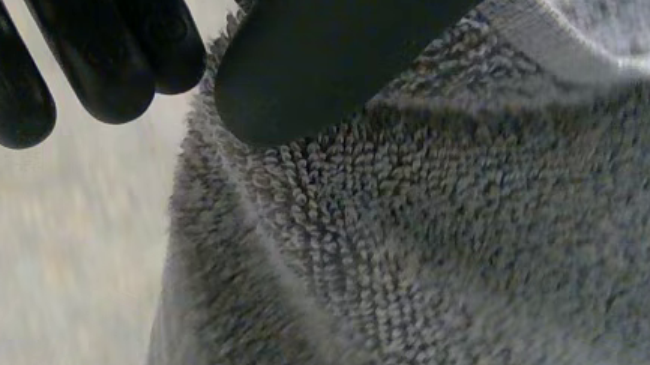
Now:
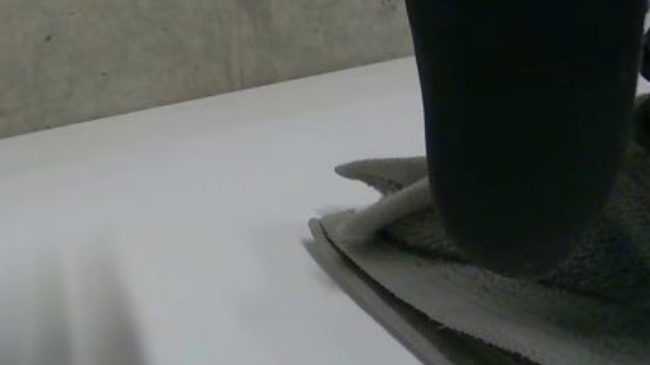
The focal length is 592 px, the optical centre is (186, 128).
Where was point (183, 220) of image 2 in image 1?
out of view
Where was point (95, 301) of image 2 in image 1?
out of view
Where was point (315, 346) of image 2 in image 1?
out of view
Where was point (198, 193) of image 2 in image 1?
out of view
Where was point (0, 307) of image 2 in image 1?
out of view
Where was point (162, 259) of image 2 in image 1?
out of view
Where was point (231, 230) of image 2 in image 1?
out of view
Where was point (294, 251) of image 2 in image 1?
out of view
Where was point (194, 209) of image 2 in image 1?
out of view
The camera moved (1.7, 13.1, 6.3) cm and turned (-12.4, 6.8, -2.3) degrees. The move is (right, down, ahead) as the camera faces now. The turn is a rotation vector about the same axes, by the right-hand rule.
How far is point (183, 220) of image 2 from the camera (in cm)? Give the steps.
In image 1: out of view, so can't triangulate
Depth by eye ≈ 38.4 cm
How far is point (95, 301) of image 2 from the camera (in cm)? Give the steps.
In image 1: out of view, so can't triangulate
Depth by eye ≈ 30.5 cm
